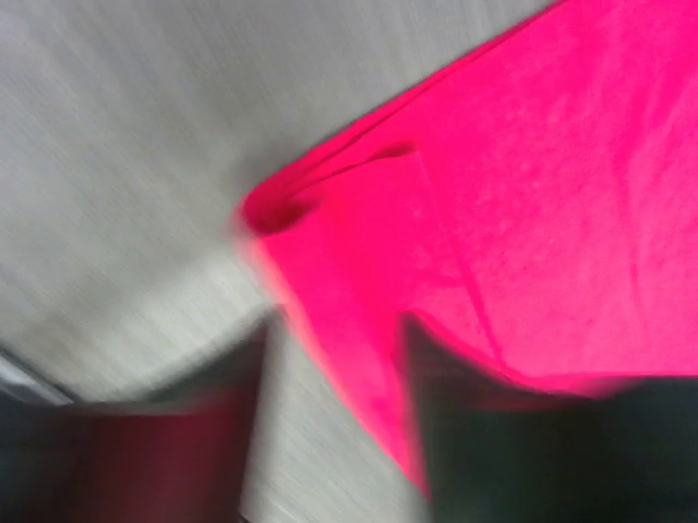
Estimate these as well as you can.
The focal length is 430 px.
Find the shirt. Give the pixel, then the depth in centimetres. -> column 524, row 218, 24.5 cm
